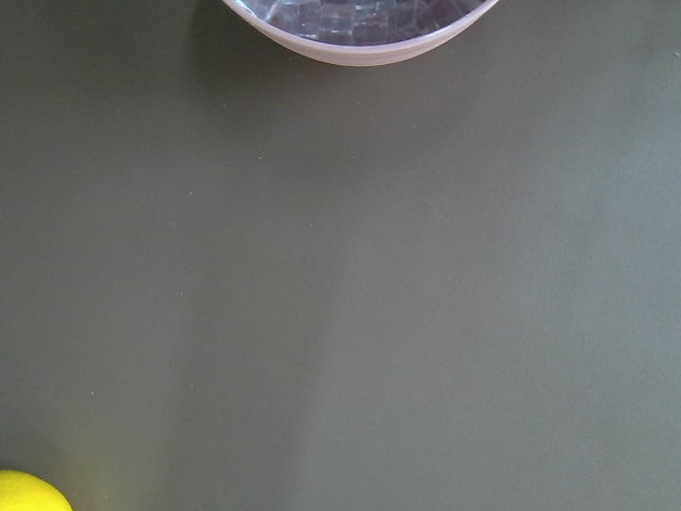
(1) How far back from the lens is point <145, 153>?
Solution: 34.7 centimetres
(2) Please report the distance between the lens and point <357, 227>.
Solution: 34.1 centimetres
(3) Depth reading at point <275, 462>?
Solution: 34.5 centimetres
